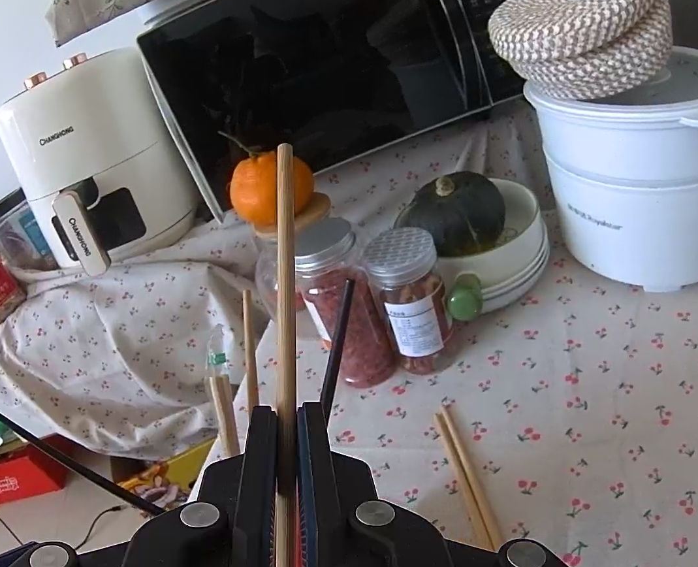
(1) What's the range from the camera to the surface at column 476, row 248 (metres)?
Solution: About 0.44m
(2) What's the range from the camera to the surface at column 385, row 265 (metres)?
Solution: About 0.38m
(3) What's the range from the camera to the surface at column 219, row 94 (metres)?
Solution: About 0.51m
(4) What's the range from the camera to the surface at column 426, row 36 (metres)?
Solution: About 0.54m
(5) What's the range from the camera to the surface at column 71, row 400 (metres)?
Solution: About 0.64m
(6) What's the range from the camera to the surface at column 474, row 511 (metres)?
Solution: About 0.30m
